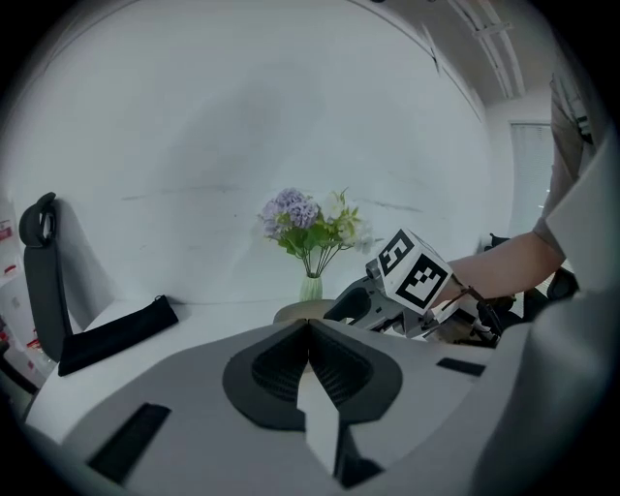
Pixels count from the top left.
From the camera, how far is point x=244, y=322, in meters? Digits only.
0.328

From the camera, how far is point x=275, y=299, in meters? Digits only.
0.427

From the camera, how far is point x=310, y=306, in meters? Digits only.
0.291

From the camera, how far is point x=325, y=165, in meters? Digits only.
0.353

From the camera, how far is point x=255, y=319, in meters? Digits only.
0.344

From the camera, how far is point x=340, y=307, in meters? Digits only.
0.239

